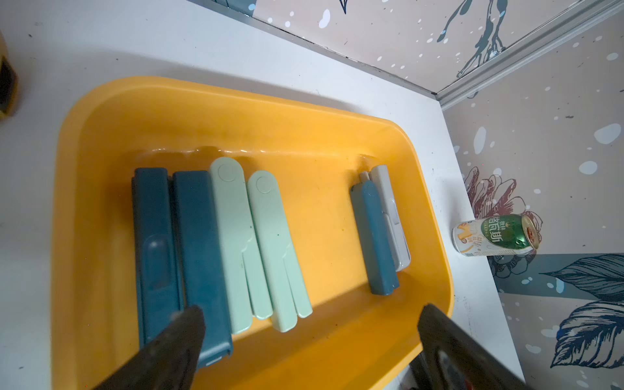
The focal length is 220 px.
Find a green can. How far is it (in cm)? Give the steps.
Position in the image: (501, 234)
Opposite edges: (494, 216), (496, 254)
Size in the image = √((496 − 494)² + (254 − 216)²) = 38 px
True size ≈ 6.4 cm
Distance = focal length × true size ÷ size in the image = 220 × 6.4 ÷ 38 = 37.1 cm
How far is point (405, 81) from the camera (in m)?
0.565
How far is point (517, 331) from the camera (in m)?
0.525
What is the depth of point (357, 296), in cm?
28.1
